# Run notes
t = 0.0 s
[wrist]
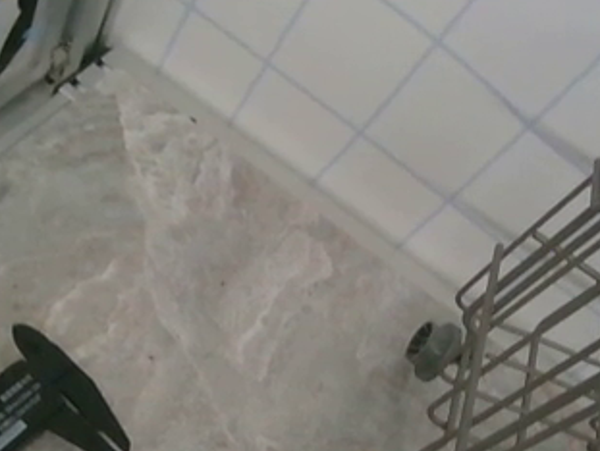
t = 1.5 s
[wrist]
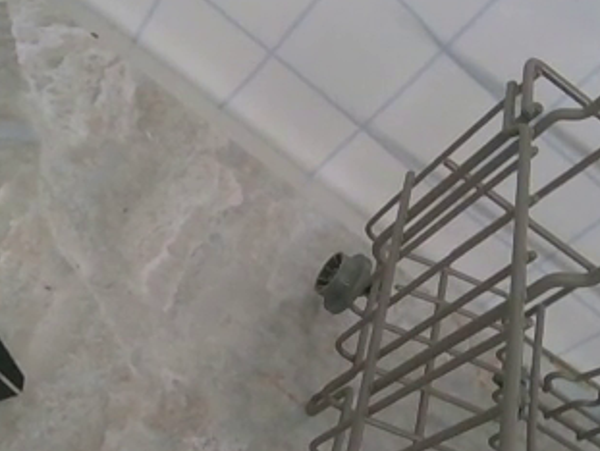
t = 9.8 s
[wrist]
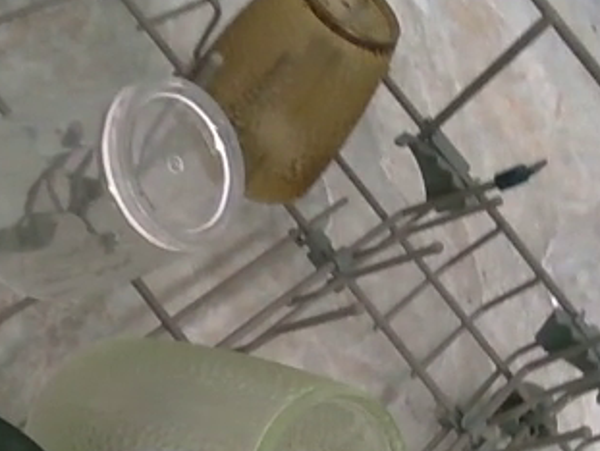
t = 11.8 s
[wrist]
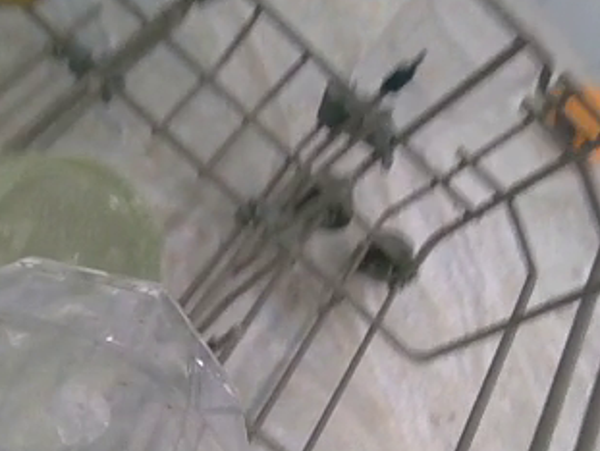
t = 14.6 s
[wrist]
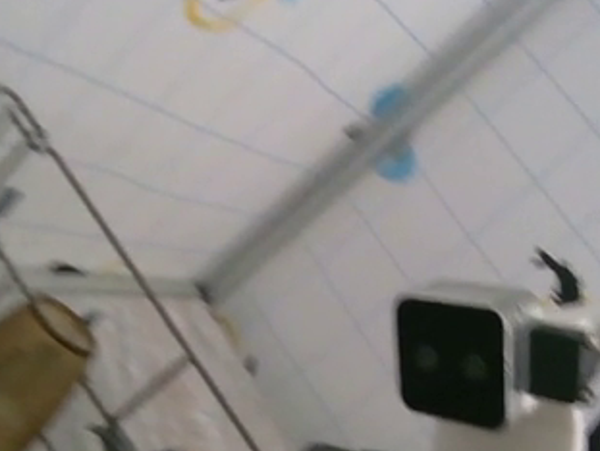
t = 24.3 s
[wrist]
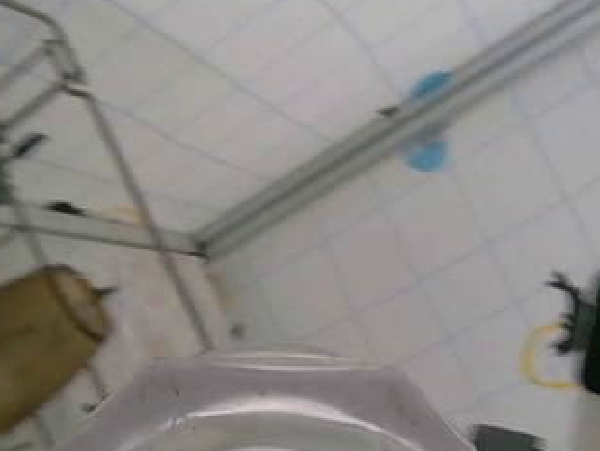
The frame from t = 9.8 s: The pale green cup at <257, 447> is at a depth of 0.187m.
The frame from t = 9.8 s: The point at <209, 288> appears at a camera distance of 0.364m.
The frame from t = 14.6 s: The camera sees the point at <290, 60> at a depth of 0.695m.
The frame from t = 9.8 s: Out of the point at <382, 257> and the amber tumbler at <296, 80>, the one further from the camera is the point at <382, 257>.
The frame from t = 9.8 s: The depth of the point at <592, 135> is 0.577m.
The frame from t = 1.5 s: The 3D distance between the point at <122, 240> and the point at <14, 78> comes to 0.106m.
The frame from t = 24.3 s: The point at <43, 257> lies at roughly 0.603m from the camera.
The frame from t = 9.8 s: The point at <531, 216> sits 0.503m from the camera.
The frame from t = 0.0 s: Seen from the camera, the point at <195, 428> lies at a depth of 0.350m.
